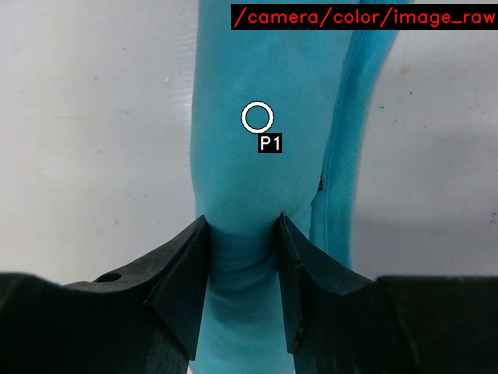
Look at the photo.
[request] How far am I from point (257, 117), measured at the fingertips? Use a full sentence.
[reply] From the end effector fingertips to point (257, 117) it is 54 millimetres.
